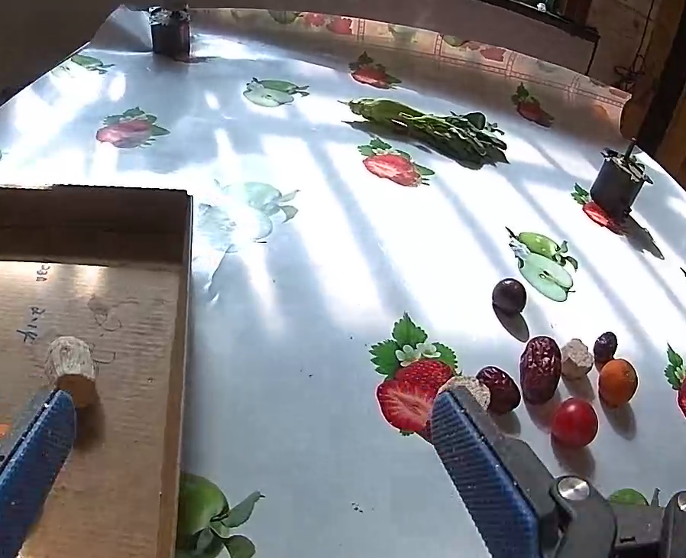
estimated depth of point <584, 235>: 45.2 cm.
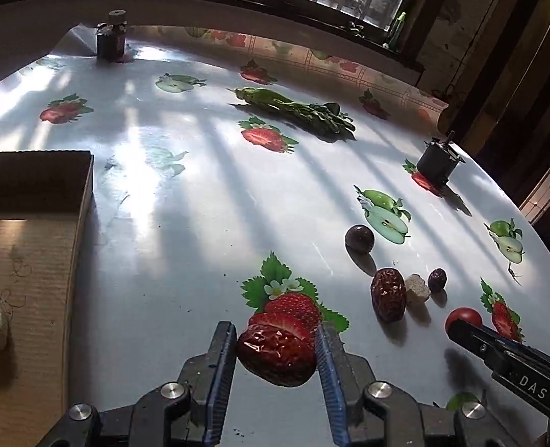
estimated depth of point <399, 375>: 19.7 cm.
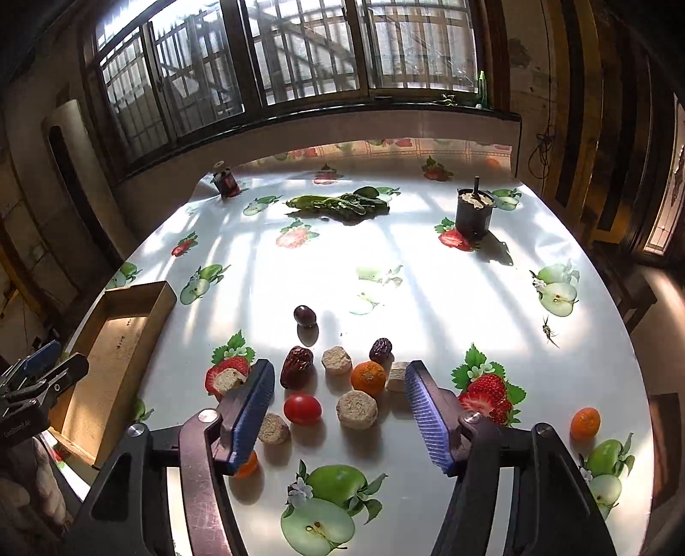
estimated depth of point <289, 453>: 19.9 cm.
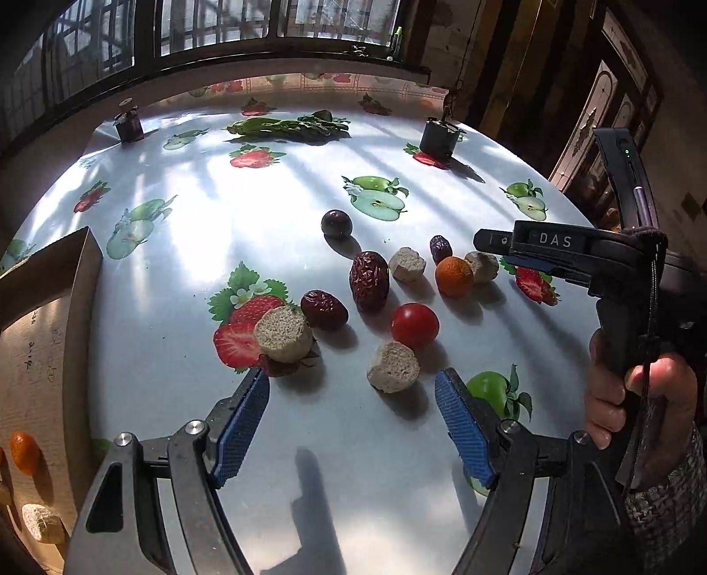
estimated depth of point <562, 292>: 24.3 cm.
